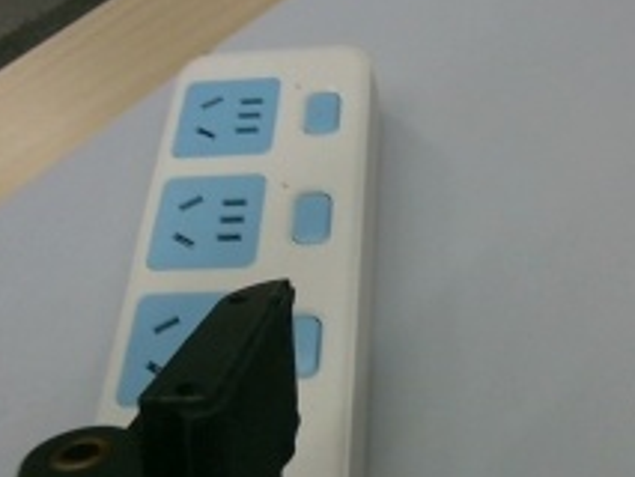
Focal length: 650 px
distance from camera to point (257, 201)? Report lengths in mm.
Approximately 211 millimetres
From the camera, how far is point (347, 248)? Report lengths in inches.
Approximately 7.7 inches
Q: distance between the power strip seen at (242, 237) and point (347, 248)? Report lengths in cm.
Approximately 3.3 centimetres
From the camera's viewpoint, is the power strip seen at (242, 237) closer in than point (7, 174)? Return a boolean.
True
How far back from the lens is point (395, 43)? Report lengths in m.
Approximately 0.285 metres
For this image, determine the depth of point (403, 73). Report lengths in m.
Approximately 0.276 metres
